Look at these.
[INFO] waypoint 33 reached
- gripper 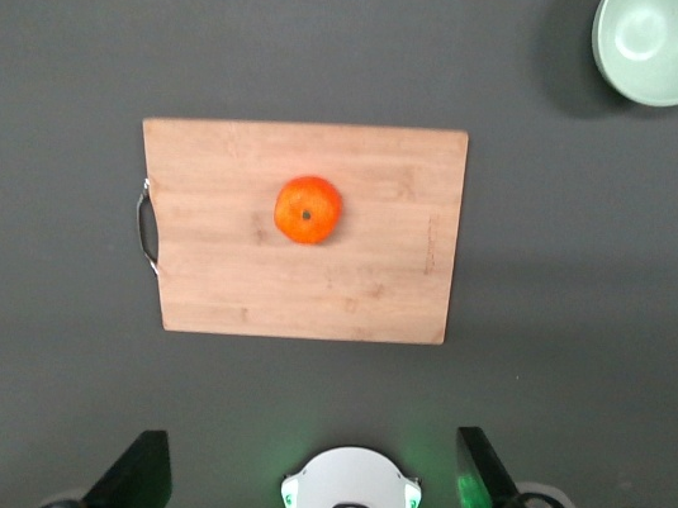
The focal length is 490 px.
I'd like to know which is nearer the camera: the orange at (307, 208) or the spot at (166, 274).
In the comparison between the orange at (307, 208) and the spot at (166, 274), the closer to the camera is the orange at (307, 208).
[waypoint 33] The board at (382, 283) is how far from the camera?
The board at (382, 283) is at a depth of 54.5 centimetres.
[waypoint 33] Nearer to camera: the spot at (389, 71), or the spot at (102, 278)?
Of the spot at (389, 71) and the spot at (102, 278), nearest the camera position is the spot at (389, 71).
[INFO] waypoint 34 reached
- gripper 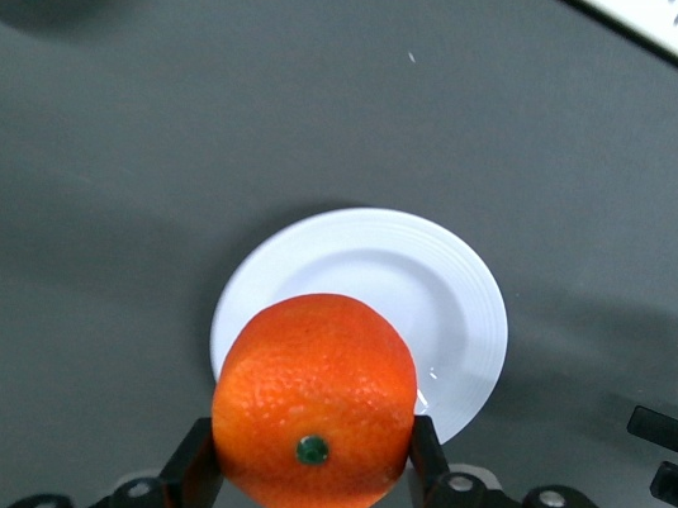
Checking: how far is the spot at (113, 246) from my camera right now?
The camera sees the spot at (113, 246) at a depth of 36.1 centimetres.
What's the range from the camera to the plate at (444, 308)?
The range from the camera to the plate at (444, 308) is 37.3 centimetres.
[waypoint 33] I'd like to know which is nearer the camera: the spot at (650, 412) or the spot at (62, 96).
Out of the spot at (650, 412) and the spot at (62, 96), closest to the camera is the spot at (62, 96).
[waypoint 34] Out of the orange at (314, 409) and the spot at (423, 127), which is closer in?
Looking at the orange at (314, 409) and the spot at (423, 127), the camera sits closer to the orange at (314, 409).
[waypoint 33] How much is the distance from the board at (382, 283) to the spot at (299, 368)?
The straight-line distance between the board at (382, 283) and the spot at (299, 368) is 14.9 centimetres.
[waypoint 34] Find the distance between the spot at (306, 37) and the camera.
The spot at (306, 37) lies at roughly 32.9 centimetres from the camera.
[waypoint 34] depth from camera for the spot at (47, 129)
The spot at (47, 129) lies at roughly 33.4 centimetres from the camera.
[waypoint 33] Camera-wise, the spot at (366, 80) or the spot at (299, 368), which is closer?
Looking at the spot at (366, 80) and the spot at (299, 368), the camera sits closer to the spot at (366, 80).
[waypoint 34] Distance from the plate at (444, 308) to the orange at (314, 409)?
Between the orange at (314, 409) and the plate at (444, 308), the distance is 26.0 centimetres.
